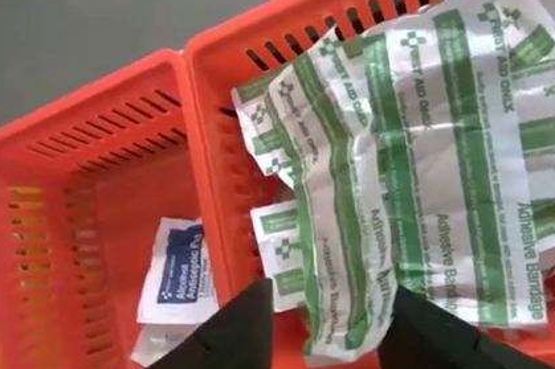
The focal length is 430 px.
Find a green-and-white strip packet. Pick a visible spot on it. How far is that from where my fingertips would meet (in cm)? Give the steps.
Where the fingertips would meet: at (325, 295), depth ≈ 10.9 cm
Green-and-white strip packet: at (452, 162), depth ≈ 11.3 cm
Forward = object depth − fingertip depth = 11.3 − 10.9 = 0.4 cm
Right of the fingertips ≈ 3.4 cm
Down from the fingertips ≈ -3.4 cm
Total distance = √(forward² + right² + down²) = √(0.4² + 3.4² + (-3.4)²) = 4.8 cm
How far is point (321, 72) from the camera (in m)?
0.126
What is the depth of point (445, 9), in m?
0.109
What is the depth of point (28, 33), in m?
1.378
